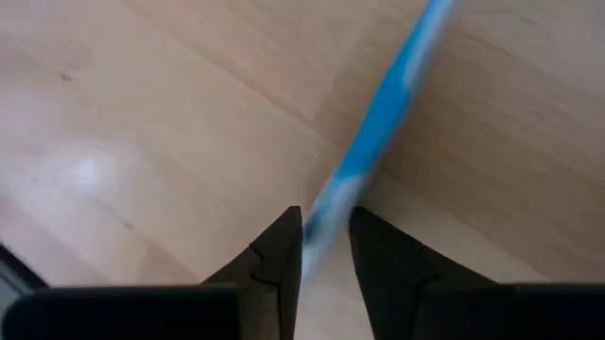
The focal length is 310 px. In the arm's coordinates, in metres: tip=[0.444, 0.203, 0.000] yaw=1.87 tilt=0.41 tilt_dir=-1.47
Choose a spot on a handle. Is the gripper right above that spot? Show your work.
Handle: at (324, 240)
Where the gripper would land: (331, 218)
Error right in the image ≈ -0.003 m
Error up in the image ≈ -0.012 m
Image right, in the arm's axes = (cos(yaw), sin(yaw)) = (cos(1.87), sin(1.87)) = (-0.295, 0.956)
Image up, in the arm's axes = (-sin(yaw), cos(yaw)) = (-0.956, -0.295)
Move = error right × image right + error up × image up = -0.003 × (-0.295, 0.956) + (-0.012) × (-0.956, -0.295) = (0.012, 0.001) m
Goal = tip + move = (0.444, 0.203) + (0.012, 0.001) = (0.456, 0.204) m
Distance to move = √(0.012² + 0.001²) = 0.012 m
Lined up (within 0.02 m)? 0.012 < 0.02, so yes
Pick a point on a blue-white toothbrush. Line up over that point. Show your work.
Blue-white toothbrush: at (388, 104)
Where the gripper would land: (331, 218)
Error right in the image ≈ 0.016 m
Error up in the image ≈ 0.040 m
Image right, in the arm's axes = (cos(yaw), sin(yaw)) = (cos(1.87), sin(1.87)) = (-0.295, 0.956)
Image up, in the arm's axes = (-sin(yaw), cos(yaw)) = (-0.956, -0.295)
Move = error right × image right + error up × image up = 0.016 × (-0.295, 0.956) + 0.040 × (-0.956, -0.295) = (-0.043, 0.003) m
Goal = tip + move = (0.444, 0.203) + (-0.043, 0.003) = (0.401, 0.206) m
Distance to move = √((-0.043)² + 0.003²) = 0.043 m
Lined up to begin with (within 0.02 m)? 0.043 ≥ 0.02, so no
